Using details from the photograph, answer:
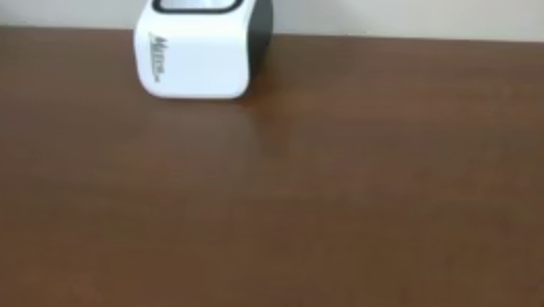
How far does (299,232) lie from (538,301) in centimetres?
13.9

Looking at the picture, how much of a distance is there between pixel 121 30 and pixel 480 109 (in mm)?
378

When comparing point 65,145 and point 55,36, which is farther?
point 55,36

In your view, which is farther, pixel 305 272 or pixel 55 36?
pixel 55 36

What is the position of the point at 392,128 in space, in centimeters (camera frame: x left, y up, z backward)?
(-8.8, 1.8, -47.9)

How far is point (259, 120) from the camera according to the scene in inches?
20.11

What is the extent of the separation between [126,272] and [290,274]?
0.089 m

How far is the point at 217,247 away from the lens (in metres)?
0.391

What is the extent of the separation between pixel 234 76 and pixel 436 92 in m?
0.157

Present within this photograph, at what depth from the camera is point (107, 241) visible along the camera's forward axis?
41.0 centimetres

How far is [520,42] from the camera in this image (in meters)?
0.579

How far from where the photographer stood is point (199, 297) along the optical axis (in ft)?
1.182

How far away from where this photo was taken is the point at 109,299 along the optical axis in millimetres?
369

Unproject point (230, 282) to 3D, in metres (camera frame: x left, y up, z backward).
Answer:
(0.020, -0.067, -0.366)

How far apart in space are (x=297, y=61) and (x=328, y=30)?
67mm

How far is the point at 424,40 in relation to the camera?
1.983ft

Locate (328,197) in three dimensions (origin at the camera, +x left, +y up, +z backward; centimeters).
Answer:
(-3.6, -2.7, -41.7)

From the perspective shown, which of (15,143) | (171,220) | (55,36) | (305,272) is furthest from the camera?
(55,36)

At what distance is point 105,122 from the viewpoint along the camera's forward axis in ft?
1.754

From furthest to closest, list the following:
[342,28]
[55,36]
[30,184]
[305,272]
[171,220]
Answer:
[55,36] > [342,28] > [30,184] > [171,220] > [305,272]

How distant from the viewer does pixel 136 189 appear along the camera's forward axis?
45.1 cm

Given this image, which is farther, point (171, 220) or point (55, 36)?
point (55, 36)

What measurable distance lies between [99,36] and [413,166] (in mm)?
384
